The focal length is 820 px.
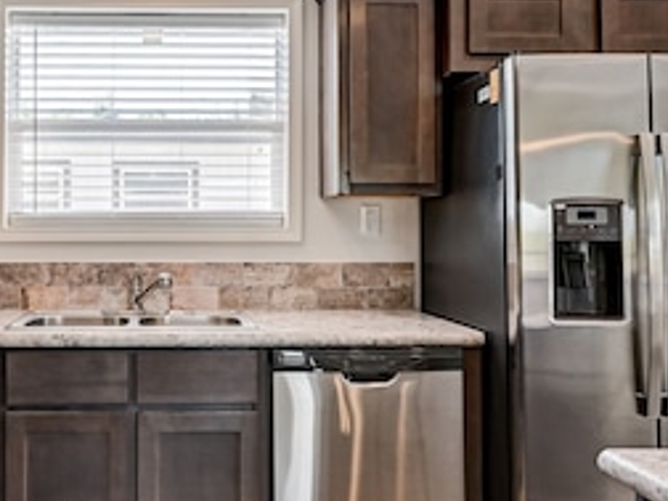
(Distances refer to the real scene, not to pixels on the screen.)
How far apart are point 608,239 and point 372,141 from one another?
2.77 feet

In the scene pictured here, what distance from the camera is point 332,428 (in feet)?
8.48

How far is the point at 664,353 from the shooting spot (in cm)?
257

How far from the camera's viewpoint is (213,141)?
3.24 metres

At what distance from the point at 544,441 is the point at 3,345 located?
1.62 metres

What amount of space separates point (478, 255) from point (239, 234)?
0.94m

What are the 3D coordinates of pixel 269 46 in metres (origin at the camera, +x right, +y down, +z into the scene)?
(-0.27, -0.82, 3.28)

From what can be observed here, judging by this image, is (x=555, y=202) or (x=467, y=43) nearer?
(x=555, y=202)

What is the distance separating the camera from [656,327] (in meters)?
2.56

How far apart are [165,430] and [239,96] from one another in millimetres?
1412

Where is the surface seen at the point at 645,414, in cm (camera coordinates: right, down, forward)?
(86, 47, 258)

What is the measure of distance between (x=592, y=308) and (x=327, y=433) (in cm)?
86

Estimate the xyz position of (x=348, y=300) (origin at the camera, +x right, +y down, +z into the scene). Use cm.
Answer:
(4, 20, 329)

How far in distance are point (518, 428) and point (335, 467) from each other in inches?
21.6

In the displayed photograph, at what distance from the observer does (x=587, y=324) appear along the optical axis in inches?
100

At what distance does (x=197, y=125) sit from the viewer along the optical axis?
3217mm

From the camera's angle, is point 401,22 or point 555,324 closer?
point 555,324

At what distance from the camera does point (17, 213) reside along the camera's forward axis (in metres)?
3.02

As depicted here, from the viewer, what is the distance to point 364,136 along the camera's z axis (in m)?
2.99

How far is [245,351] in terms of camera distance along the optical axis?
2.55 metres
